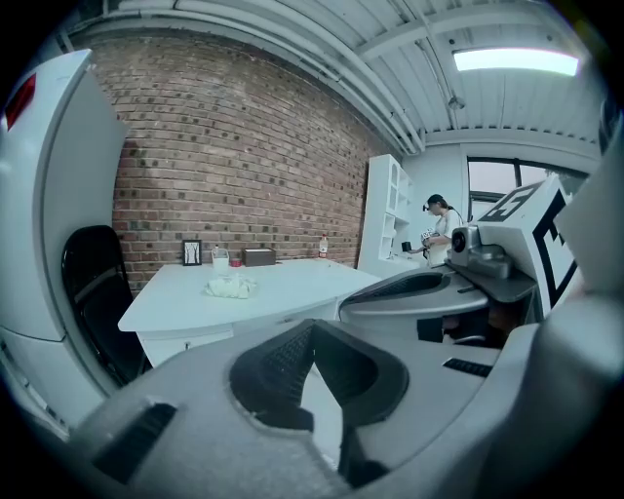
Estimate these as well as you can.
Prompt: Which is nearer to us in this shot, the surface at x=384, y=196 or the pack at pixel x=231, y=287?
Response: The pack at pixel x=231, y=287

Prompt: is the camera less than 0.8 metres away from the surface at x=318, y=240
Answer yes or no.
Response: No

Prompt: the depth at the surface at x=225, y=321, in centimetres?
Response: 36.9 centimetres

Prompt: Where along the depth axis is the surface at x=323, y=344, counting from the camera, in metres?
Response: 0.089 metres

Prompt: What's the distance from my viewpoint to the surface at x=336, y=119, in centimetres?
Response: 120.3 centimetres

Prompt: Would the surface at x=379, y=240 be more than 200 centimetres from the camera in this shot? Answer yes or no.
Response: No

